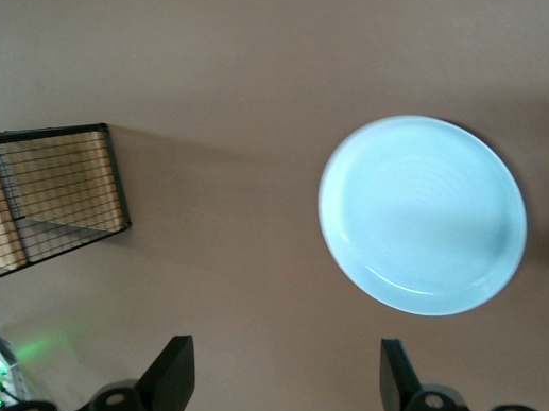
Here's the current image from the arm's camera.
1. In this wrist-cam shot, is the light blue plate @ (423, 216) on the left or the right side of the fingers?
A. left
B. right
B
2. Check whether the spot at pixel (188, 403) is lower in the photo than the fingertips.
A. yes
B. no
A
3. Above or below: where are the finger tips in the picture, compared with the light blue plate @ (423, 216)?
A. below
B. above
A
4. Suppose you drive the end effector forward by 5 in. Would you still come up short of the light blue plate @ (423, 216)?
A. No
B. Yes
B
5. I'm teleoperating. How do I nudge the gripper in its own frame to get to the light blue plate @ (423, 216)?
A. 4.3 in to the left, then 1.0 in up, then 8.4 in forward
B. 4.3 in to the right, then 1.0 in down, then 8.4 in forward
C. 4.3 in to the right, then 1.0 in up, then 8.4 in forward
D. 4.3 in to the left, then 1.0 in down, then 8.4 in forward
C
